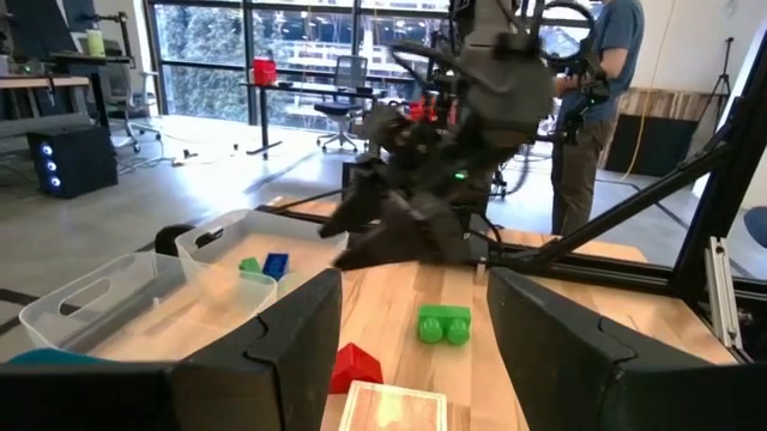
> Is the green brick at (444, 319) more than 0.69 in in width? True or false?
True
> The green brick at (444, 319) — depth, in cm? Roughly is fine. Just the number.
46
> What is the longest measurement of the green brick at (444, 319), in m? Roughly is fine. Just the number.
0.06
